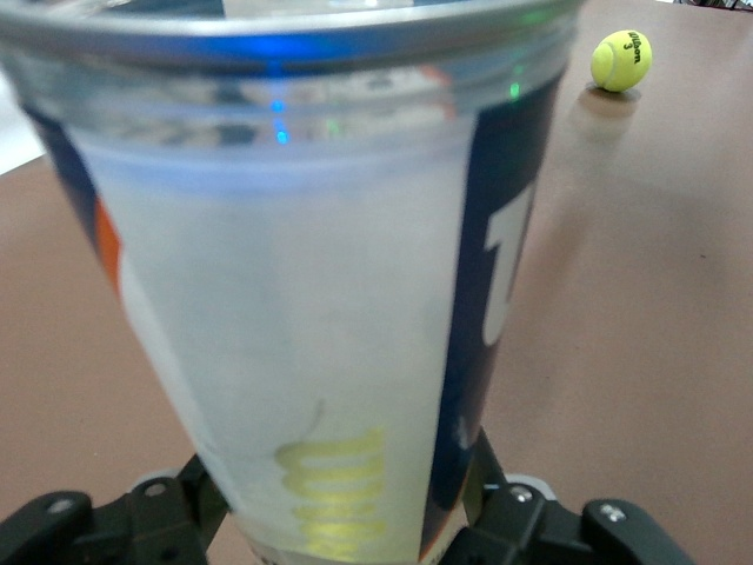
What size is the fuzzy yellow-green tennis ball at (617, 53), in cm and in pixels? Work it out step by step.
Physical span: about 6.8 cm
Endpoints: (608, 35), (633, 85)
Span in pixels = sqrt((633 - 608)^2 + (85 - 35)^2) = 56 px
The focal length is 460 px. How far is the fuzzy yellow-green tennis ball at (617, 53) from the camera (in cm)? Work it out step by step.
Distance from the camera = focal length * physical span / span in pixels = 460 * 6.8 / 56 = 55.9 cm
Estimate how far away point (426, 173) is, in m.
0.077
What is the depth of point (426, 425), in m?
0.102
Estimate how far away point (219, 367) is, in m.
0.084
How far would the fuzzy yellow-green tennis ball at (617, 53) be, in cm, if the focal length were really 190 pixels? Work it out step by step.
Distance from the camera = focal length * physical span / span in pixels = 190 * 6.8 / 56 = 23.1 cm
